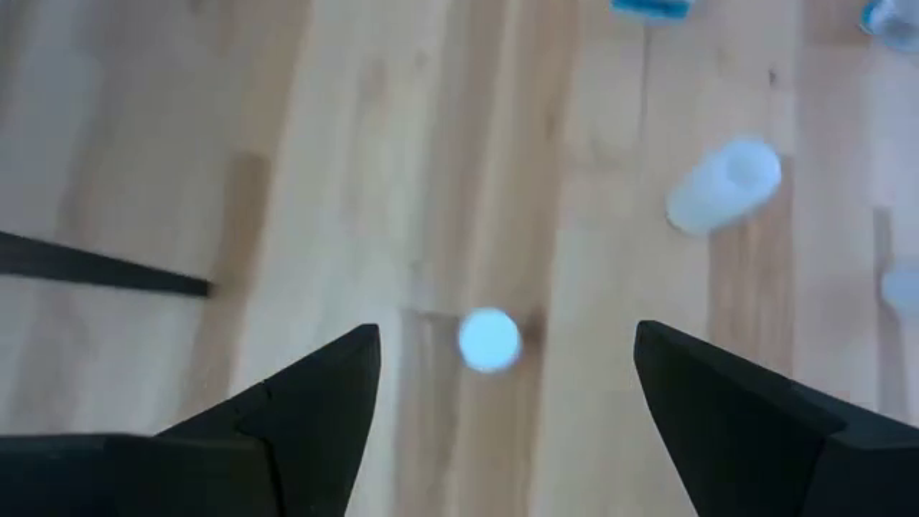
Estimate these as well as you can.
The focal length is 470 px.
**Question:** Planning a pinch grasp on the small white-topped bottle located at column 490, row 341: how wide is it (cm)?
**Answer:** Just about 2.8 centimetres.

